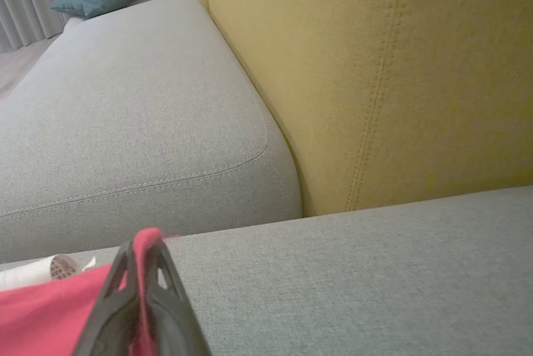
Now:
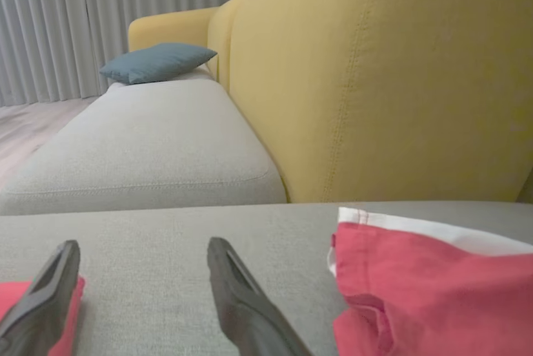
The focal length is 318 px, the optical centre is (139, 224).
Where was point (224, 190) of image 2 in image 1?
[208, 186]
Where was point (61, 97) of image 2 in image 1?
[24, 42]
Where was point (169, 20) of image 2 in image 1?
out of view
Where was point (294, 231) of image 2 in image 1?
[326, 337]
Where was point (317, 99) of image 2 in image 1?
[338, 30]
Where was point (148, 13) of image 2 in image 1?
out of view
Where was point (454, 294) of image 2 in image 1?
out of view
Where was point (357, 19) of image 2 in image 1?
out of view
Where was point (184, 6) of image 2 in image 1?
out of view
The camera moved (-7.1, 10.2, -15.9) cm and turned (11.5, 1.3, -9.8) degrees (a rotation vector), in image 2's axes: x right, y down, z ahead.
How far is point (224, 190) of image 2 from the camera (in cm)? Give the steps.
In image 1: (208, 186)
Lens distortion: small
With the camera's turn undone = (208, 186) rotated by (-11.5, -1.3, 9.8) degrees = (200, 261)
Shift in y = 261 - 190 = 71 px
Pixels from centre = 261 - 224 = 37 px
Depth = (focal length * move down - pixels from centre * move ahead) / shift = (318 * 10.2 - 37 * (-15.9)) / 71 = (3243.6 - (-588.3)) / 71 = 3831.9 / 71 = 54.0 cm
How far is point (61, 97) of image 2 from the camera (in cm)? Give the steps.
In image 1: (24, 42)
Lens distortion: small
With the camera's turn undone = (24, 42) rotated by (-11.5, -1.3, 9.8) degrees = (52, 102)
Shift in x = 52 - 61 = -9 px, too small to triangulate
Estimated depth ~ 366.5 cm
